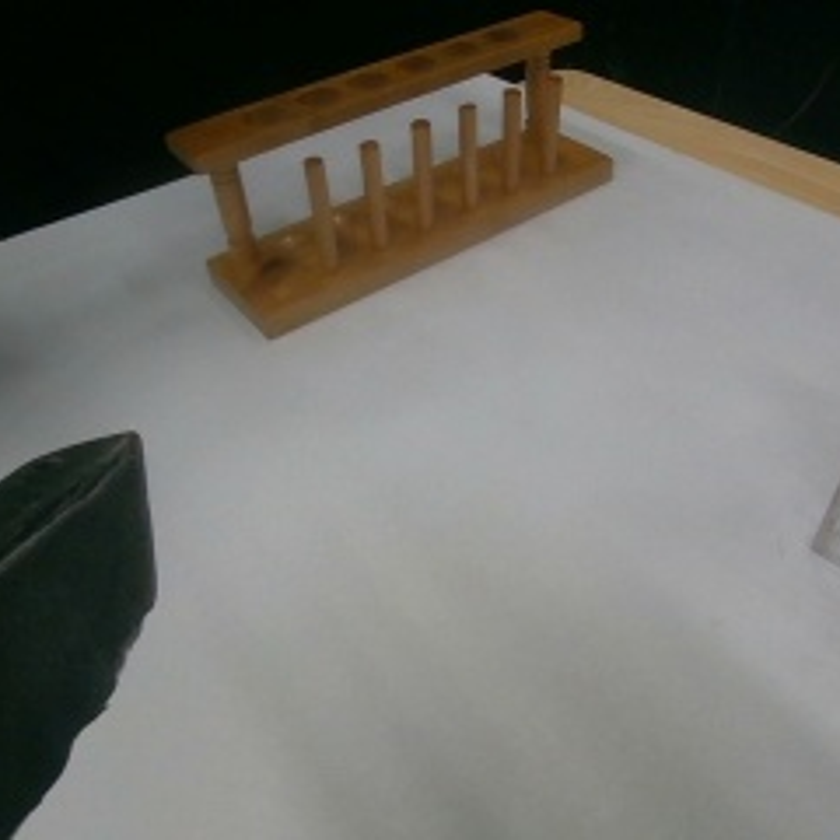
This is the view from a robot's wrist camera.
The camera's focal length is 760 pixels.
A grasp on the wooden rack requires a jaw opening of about 4.0 inches.
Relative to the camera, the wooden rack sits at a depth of 15.4 inches.
